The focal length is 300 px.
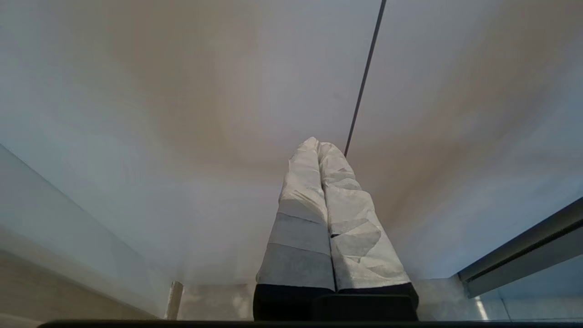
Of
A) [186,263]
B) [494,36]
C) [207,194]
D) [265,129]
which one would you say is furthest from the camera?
[186,263]

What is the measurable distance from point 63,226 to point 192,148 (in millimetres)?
274

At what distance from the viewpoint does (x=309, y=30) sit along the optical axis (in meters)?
0.272

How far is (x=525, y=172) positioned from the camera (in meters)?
0.472

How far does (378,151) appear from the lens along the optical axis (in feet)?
1.372

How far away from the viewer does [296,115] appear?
35.6cm

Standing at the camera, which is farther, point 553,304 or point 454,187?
point 553,304

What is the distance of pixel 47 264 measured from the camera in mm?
443

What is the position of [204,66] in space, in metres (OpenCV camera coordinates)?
(-0.087, -0.102, 0.297)

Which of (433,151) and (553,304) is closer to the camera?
(433,151)

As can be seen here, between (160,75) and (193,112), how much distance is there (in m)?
0.056

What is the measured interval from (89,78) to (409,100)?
0.346 metres

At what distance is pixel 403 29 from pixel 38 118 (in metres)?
0.408

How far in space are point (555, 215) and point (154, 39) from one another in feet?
2.700

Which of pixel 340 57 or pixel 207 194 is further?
pixel 207 194

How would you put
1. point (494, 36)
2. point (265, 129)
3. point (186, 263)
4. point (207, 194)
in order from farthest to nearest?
point (186, 263) > point (207, 194) > point (265, 129) > point (494, 36)

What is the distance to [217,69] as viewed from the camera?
30.1 centimetres

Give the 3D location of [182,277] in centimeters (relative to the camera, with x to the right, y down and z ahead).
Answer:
(-31.5, 31.6, 85.7)

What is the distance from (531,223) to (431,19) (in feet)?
2.047

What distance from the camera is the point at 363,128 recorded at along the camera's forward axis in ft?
1.245

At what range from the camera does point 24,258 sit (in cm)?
41.1

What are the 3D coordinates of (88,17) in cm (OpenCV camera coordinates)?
(-17.5, -13.1, 25.4)

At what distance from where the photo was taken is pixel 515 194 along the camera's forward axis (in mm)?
531
